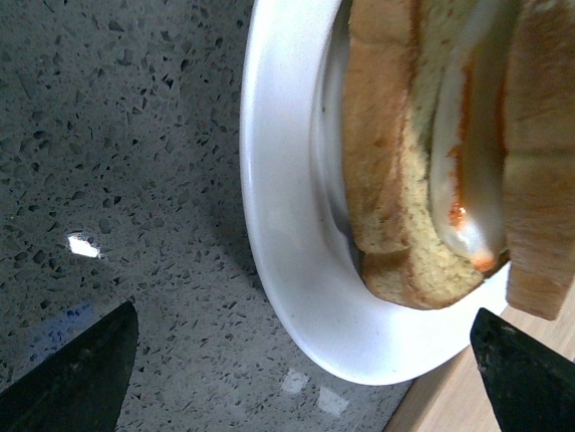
1. What is the forward (approach-axis) distance from the jaw tips to the plate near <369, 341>? Measure in inches. Tell me briefly.
Looks like 1 inch.
2. Checking alignment with the plate: does the arm go left or right? Tell me briefly.
Right, judging by the image.
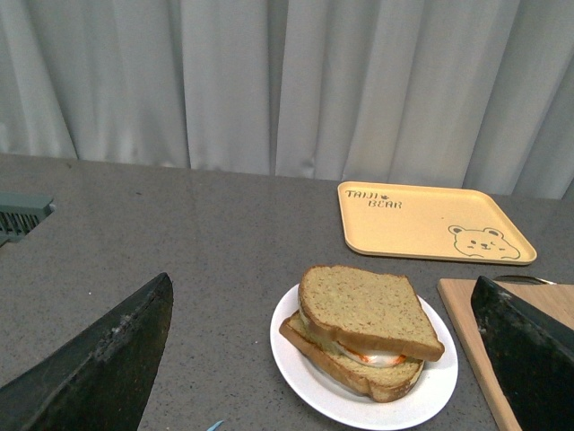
3. What is the forward (approach-axis) distance from the jaw tips to the plate near <352, 409>? Measure in inches. Tell me briefly.
Looks like 5 inches.
4. Checking alignment with the plate near <352, 409>: does the arm go left or right? Tell me briefly.
Right, judging by the image.
